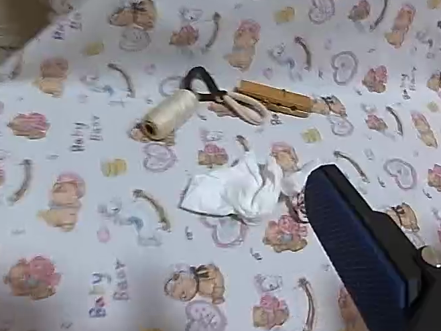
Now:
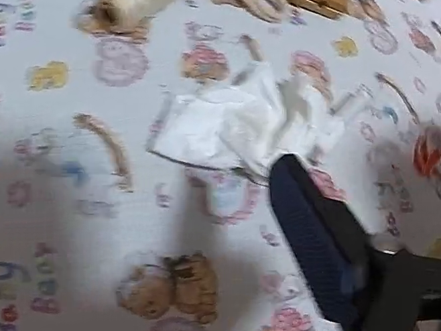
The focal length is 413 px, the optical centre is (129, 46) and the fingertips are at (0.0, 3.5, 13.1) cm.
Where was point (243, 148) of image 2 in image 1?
[236, 203]
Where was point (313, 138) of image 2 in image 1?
[276, 195]
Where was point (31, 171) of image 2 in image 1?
[109, 222]
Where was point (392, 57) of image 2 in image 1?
[348, 138]
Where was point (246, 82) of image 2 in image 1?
[238, 164]
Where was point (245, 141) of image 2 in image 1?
[237, 199]
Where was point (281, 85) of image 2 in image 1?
[261, 165]
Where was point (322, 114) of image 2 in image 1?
[285, 180]
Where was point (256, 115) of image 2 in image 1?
[244, 184]
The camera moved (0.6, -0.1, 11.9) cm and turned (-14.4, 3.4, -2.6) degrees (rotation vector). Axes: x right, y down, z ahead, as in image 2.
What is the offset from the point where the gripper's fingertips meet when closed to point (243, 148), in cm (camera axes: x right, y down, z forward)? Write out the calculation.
Same point in image 1: (236, 203)
Lens distortion: too large to triangulate
Depth ≈ 15.5 cm
Right of the camera ≈ 4.5 cm
Down from the camera ≈ 4.0 cm
Offset = (right, down, depth) - fingertips = (4.5, 4.0, 15.5) - (0.0, 3.5, 13.1) = (4.5, 0.5, 2.4) cm
Between the fingers? no
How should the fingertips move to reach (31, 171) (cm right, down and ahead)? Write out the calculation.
Same point in image 1: (109, 222)
Lens distortion: too large to triangulate
Depth ≈ 15.4 cm
Right of the camera ≈ -3.9 cm
Down from the camera ≈ 4.9 cm
Offset = (right, down, depth) - fingertips = (-3.9, 4.9, 15.4) - (0.0, 3.5, 13.1) = (-3.9, 1.4, 2.3) cm
Between the fingers? no
